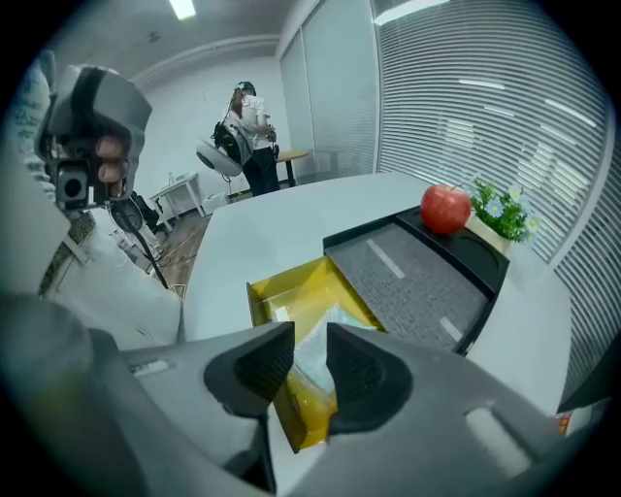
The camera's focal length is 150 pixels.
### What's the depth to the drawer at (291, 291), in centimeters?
22.4 centimeters

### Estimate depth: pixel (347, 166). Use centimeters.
127.4 centimeters

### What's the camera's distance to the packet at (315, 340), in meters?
0.168 meters

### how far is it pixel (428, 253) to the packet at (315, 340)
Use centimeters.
19.7 centimeters

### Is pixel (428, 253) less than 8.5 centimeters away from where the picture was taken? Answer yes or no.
no

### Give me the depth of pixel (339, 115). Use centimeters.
106.3 centimeters

